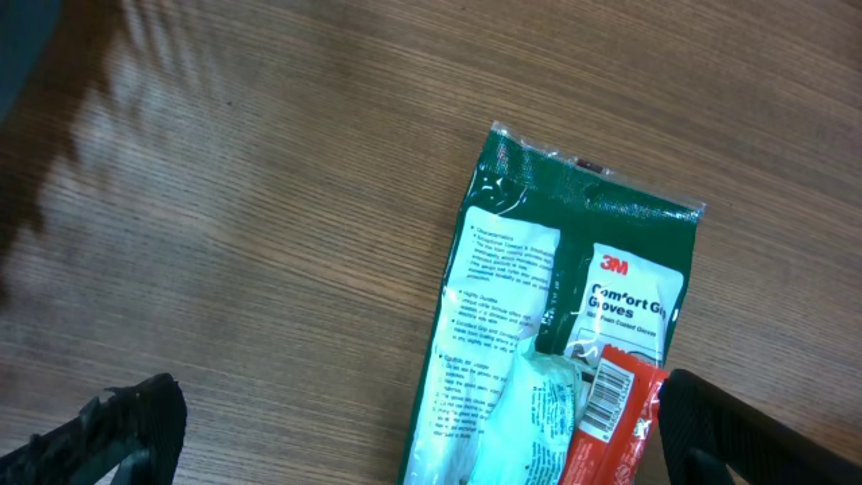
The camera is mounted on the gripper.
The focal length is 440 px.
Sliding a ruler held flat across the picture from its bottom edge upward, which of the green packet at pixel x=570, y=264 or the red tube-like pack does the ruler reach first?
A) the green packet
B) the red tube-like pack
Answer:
B
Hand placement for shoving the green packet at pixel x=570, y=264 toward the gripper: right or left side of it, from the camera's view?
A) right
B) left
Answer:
A
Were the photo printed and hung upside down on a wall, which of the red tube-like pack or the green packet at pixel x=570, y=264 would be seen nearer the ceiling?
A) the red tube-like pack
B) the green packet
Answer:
A
